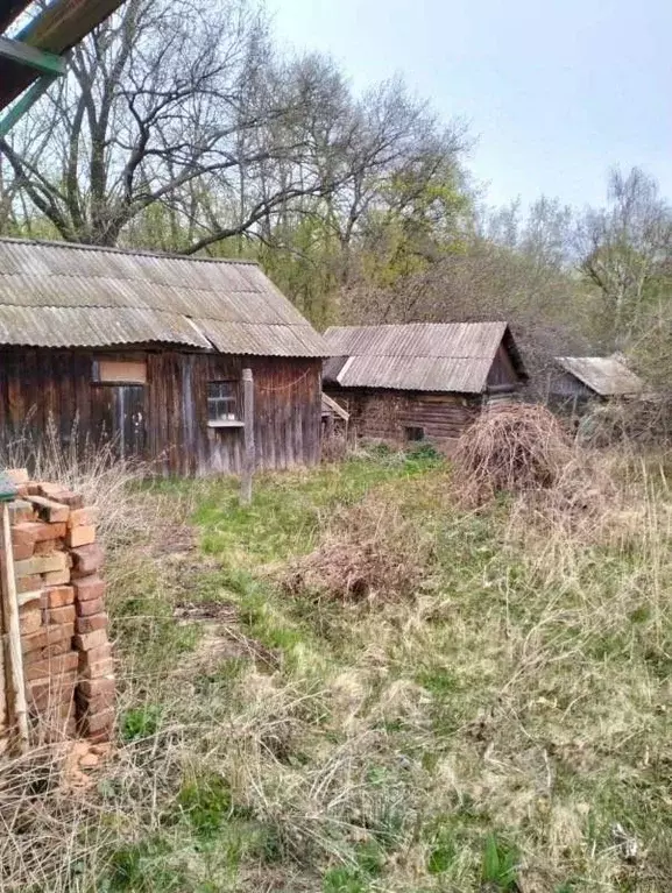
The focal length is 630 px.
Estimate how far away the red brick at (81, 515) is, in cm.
307.6
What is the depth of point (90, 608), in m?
3.107
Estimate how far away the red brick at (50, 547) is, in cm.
298.2
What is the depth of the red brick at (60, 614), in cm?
303.9
